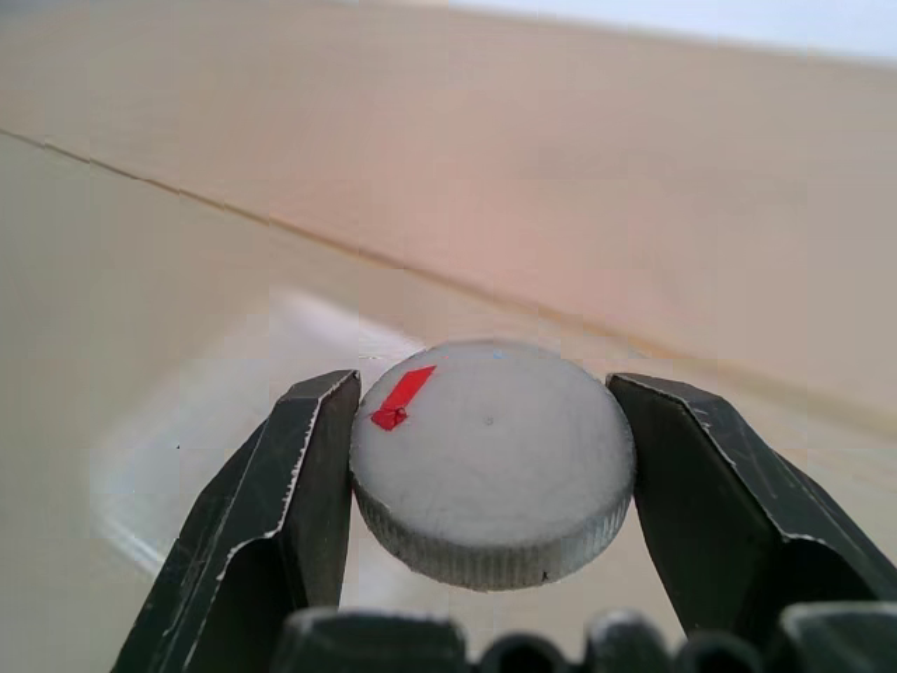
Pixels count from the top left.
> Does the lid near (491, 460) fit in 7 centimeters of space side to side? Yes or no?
Yes.
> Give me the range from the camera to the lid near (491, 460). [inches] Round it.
Looks like 3 inches.
